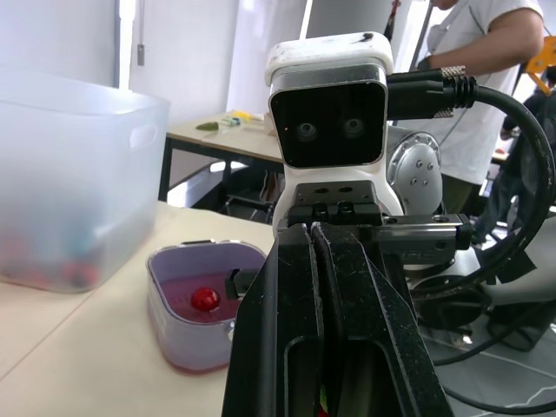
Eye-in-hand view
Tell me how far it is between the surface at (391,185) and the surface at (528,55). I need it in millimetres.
roughly 927mm
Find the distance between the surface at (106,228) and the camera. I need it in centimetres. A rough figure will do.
roughly 42cm
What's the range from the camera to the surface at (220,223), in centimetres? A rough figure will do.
roughly 70cm
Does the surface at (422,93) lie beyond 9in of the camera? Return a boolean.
false
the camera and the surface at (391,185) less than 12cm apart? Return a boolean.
false
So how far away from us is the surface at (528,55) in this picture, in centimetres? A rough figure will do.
roughly 86cm
